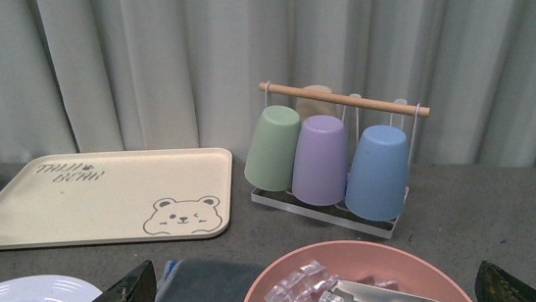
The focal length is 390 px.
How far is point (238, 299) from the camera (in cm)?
43.4
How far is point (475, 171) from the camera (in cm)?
73.2
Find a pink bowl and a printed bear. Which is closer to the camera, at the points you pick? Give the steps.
Pink bowl: pixel (350, 259), depth ≈ 39.9 cm
Printed bear: pixel (173, 218), depth ≈ 60.2 cm
Compare the depths: 39.9 < 60.2
Closer: pink bowl
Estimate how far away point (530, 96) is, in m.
0.690
